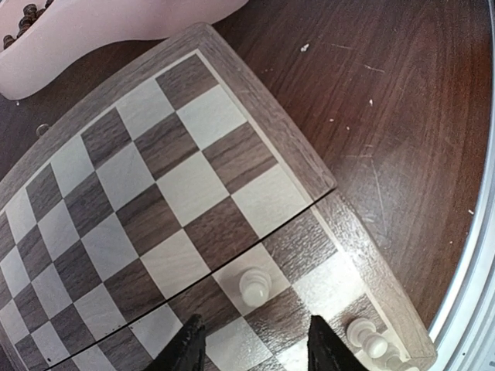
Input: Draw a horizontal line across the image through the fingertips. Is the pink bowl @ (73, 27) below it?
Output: No.
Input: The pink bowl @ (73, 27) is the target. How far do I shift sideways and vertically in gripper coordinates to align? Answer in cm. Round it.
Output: You'd move 15 centimetres to the left and 15 centimetres up.
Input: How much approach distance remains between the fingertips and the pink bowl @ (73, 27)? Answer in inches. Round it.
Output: The pink bowl @ (73, 27): 5 inches.
